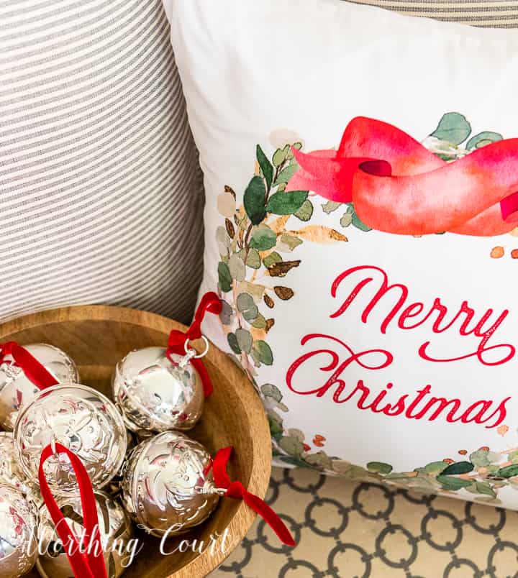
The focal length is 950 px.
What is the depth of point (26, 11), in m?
0.605
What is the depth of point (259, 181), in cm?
62.4
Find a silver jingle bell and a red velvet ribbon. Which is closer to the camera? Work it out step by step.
Silver jingle bell: pixel (75, 433), depth ≈ 63.8 cm
Red velvet ribbon: pixel (196, 334), depth ≈ 70.3 cm
Comparison: 63.8 < 70.3
Closer: silver jingle bell
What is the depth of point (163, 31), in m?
0.662
